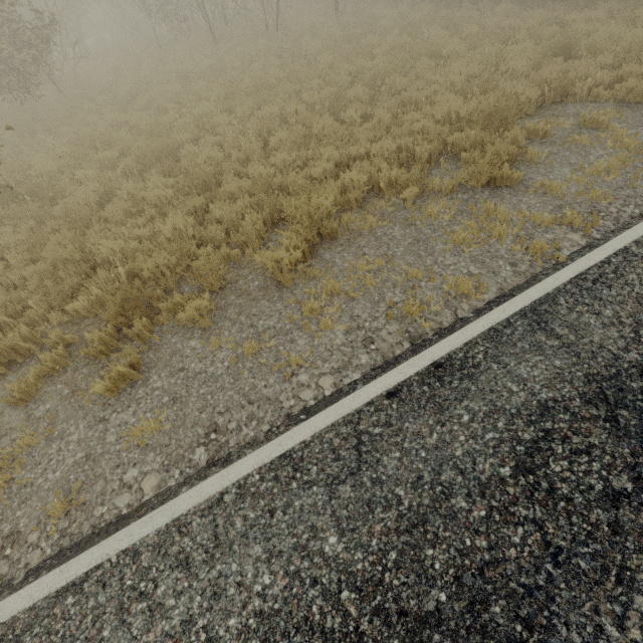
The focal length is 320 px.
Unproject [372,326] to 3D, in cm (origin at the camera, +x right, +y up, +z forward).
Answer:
(63, -6, 399)

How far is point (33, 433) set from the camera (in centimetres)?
364

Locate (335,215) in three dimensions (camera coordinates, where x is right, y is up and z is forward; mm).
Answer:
(223, 1741, 5281)

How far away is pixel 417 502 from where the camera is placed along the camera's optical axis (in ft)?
8.32

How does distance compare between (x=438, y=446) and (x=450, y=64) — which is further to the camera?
(x=450, y=64)

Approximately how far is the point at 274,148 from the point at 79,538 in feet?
26.3

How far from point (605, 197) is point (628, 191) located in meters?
0.37

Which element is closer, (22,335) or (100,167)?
(22,335)

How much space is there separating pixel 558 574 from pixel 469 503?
61 cm

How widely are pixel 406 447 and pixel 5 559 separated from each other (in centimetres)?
373

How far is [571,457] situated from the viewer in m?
2.57

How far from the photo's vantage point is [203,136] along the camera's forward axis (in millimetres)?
8906

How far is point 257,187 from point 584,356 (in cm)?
582

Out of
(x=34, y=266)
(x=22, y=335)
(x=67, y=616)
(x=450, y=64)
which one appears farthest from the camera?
(x=450, y=64)

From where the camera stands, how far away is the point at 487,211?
5.01 meters

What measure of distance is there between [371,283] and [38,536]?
14.4 ft

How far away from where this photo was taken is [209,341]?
4223 millimetres

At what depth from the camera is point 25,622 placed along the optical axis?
2457 millimetres

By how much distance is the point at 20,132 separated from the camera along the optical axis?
1171 centimetres

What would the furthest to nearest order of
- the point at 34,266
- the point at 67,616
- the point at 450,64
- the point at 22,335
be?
the point at 450,64 → the point at 34,266 → the point at 22,335 → the point at 67,616

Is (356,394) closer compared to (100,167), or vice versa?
(356,394)

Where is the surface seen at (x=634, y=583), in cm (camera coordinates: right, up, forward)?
(199, -167, 205)

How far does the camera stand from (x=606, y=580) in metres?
2.08
